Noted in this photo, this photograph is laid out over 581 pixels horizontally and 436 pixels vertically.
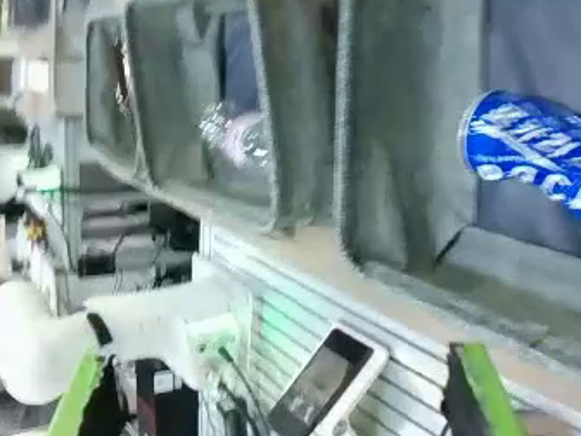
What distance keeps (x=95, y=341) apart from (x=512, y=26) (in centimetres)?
77.1

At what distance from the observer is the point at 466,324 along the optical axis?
299 mm

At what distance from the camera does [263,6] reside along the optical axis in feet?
1.377

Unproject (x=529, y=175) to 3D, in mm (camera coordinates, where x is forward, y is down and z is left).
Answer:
(307, -21, -125)

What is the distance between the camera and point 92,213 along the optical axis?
2450mm

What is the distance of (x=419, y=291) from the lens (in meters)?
0.340

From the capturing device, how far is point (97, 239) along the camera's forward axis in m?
2.387

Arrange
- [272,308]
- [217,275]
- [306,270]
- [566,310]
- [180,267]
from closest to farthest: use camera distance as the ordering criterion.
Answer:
[566,310]
[306,270]
[272,308]
[217,275]
[180,267]

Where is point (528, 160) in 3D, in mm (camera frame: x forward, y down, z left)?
(304, -29, -123)

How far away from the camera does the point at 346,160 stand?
371 millimetres

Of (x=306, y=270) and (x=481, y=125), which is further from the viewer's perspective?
(x=306, y=270)

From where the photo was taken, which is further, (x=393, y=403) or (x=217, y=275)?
(x=217, y=275)

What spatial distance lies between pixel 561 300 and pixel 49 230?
234.9 cm

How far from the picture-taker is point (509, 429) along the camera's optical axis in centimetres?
10.6

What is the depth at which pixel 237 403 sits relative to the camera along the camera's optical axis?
989 mm

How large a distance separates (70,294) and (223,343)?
1604 mm

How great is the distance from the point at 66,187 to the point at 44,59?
50.0 centimetres

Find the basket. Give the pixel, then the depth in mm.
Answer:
[408, 260], 395 mm
